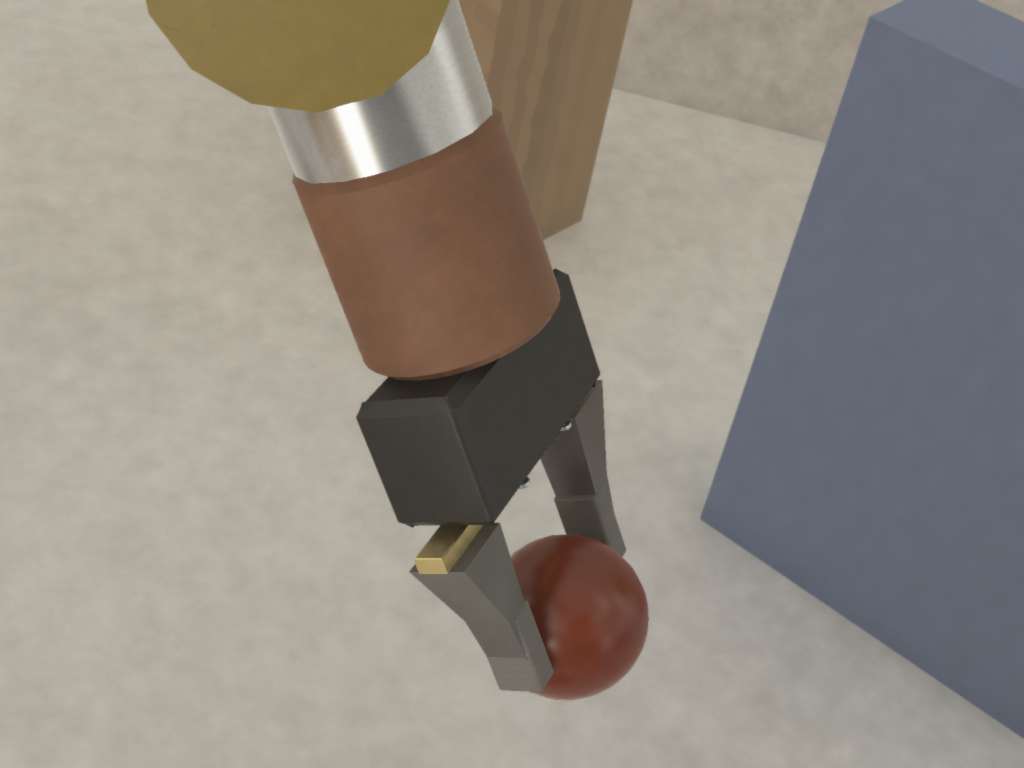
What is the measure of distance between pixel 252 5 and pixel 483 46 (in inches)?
90.49

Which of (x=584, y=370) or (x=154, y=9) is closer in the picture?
(x=154, y=9)

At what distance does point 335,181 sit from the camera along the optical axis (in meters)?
0.434

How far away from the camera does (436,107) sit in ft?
1.400

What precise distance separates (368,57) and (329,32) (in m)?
0.012

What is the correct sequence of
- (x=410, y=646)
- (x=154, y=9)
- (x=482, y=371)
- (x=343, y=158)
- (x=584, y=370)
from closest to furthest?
(x=154, y=9) < (x=343, y=158) < (x=482, y=371) < (x=584, y=370) < (x=410, y=646)

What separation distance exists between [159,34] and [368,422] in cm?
328.0

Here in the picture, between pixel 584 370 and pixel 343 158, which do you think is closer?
pixel 343 158

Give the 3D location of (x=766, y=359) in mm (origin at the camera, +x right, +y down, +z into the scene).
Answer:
(385, -37, 2321)

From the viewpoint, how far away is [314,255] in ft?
9.697

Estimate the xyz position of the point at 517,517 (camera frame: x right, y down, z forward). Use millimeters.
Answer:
(9, 216, 2479)

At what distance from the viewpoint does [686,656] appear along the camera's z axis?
230.5 centimetres

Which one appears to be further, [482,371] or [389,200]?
[482,371]

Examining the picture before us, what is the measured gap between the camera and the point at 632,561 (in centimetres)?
244.5

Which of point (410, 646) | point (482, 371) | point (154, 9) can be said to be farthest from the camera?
point (410, 646)

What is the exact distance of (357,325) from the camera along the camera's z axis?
462mm

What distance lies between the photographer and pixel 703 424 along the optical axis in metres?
2.750

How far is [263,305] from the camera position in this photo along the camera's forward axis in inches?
110.42

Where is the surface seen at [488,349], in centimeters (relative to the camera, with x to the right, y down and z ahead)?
(-0.7, -1.0, 45.2)

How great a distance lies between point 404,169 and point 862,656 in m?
2.077

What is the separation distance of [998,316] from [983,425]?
16.8 cm

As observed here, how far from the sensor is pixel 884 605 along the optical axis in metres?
2.360

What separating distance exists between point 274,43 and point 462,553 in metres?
0.161
